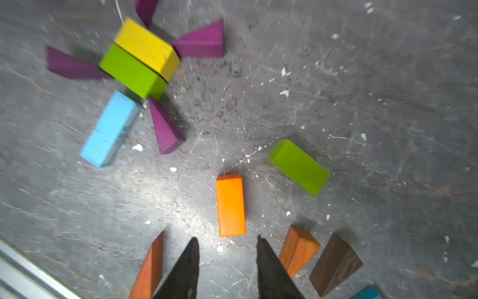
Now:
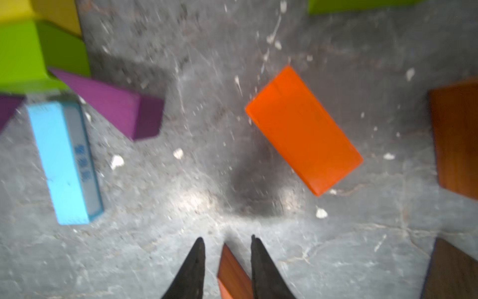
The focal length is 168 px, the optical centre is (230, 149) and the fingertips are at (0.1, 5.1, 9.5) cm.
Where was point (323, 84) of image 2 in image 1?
[256, 191]
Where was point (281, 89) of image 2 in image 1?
[233, 183]
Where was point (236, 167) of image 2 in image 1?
[196, 197]
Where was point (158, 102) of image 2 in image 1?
[181, 139]
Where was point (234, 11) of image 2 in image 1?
[241, 132]
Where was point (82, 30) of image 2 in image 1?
[170, 80]
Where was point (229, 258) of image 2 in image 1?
[159, 241]
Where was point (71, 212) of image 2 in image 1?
[92, 155]
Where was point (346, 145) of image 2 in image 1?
[243, 223]
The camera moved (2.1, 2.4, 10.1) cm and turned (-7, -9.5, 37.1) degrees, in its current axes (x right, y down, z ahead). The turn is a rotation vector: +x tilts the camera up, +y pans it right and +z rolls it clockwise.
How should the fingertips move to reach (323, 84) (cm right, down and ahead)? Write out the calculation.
Match in image 1: (256, 191)
Lens distortion: small, but non-square pixels can throw off triangulation
Depth ≈ 10.7 cm
Right of the camera ≈ 6.0 cm
Down from the camera ≈ -3.9 cm
Offset = (right, down, depth) − fingertips = (6.0, -3.9, 10.7) − (0.1, 5.1, 9.5) = (5.9, -9.0, 1.2) cm
Between the fingers? no
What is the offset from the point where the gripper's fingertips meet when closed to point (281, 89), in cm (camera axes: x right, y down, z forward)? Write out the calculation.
Match in image 1: (233, 183)
Lens distortion: small, but non-square pixels can throw off triangulation
Depth ≈ 8.7 cm
Right of the camera ≈ 2.7 cm
Down from the camera ≈ -2.9 cm
Offset = (right, down, depth) − fingertips = (2.7, -2.9, 8.7) − (0.1, 5.1, 9.5) = (2.6, -8.0, -0.8) cm
Between the fingers? no
